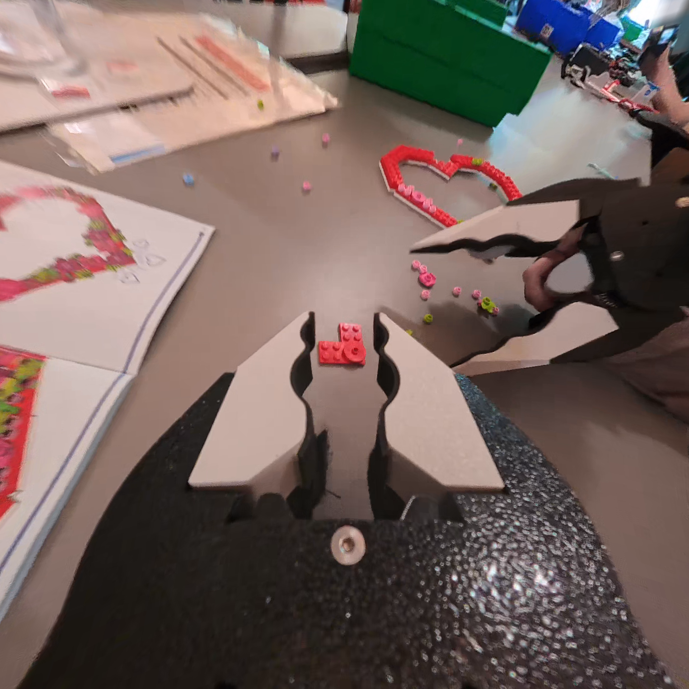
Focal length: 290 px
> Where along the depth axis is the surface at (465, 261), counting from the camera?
That's 293 millimeters.
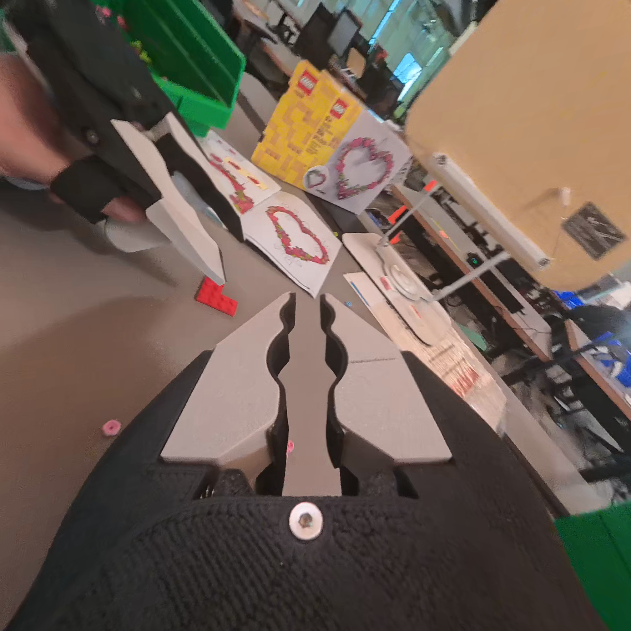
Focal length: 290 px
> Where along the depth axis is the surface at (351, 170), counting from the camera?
That's 489 millimeters.
